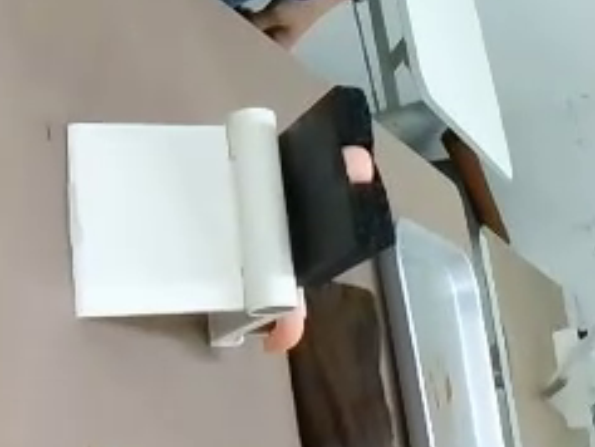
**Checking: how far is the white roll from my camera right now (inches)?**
18.6

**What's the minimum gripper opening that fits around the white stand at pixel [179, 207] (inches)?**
4.3

